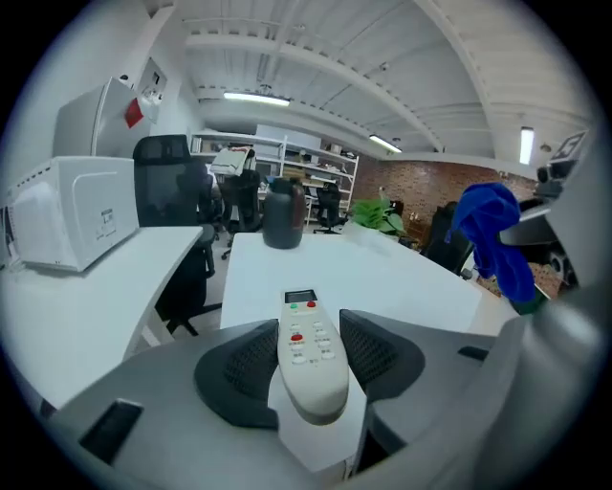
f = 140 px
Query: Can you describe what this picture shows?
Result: A gripper holds a pale remote control with a few coloured buttons above white tables in an office-like room with chairs, shelves, a leafy plant and a dark container.
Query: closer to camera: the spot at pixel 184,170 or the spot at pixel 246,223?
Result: the spot at pixel 184,170
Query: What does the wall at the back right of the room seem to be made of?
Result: Reddish-brown brick
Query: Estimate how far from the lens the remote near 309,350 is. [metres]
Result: It's 0.076 m away.
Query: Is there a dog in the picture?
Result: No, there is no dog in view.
